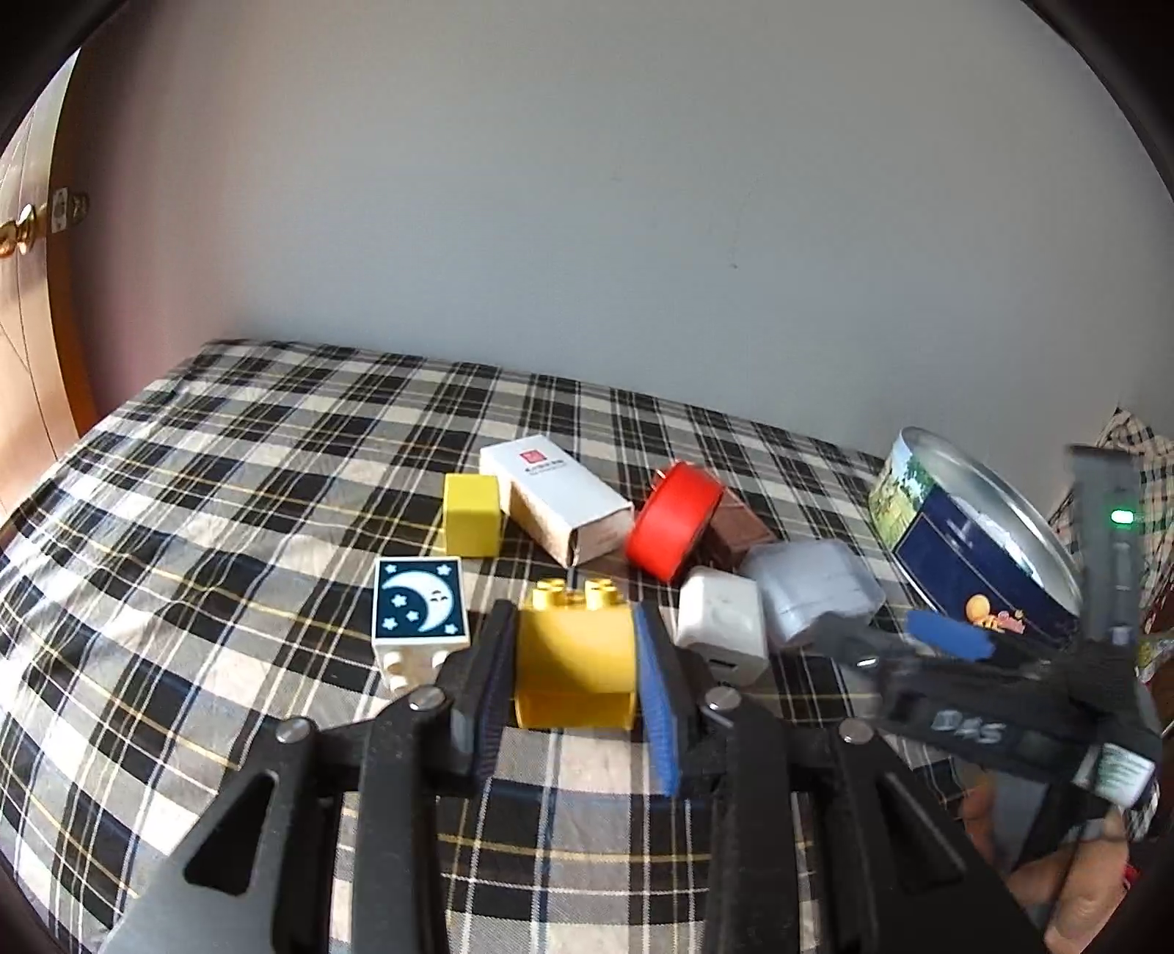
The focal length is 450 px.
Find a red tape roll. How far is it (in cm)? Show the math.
Location: (679, 508)
Edge pixels: (644, 569), (701, 469)
Size in the image = √((701 − 644)² + (569 − 469)²) = 115 px
Real size ≈ 5.2 cm
Distance = focal length × real size / size in the image = 450 × 5.2 / 115 = 20.3 cm
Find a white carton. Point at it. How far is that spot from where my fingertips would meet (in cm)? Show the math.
Where the fingertips would meet: pixel (572, 620), depth ≈ 13.1 cm
White carton: pixel (552, 494), depth ≈ 20.7 cm
Forward = object depth − fingertip depth = 20.7 − 13.1 = 7.6 cm
Right of the fingertips ≈ -1.0 cm
Down from the fingertips ≈ -3.9 cm
Total distance = √(forward² + right² + down²) = √(7.6² + (-1.0)² + (-3.9)²) = 8.6 cm
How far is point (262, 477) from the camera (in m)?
0.213
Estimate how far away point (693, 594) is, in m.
0.189
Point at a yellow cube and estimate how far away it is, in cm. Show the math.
Location: (470, 511)
Edge pixels: (471, 474), (471, 557)
Size in the image = 557 − 474 = 83 px
Real size ≈ 3.8 cm
Distance = focal length × real size / size in the image = 450 × 3.8 / 83 = 20.6 cm
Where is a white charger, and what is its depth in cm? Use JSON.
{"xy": [719, 617], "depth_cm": 17.6}
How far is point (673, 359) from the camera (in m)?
0.394
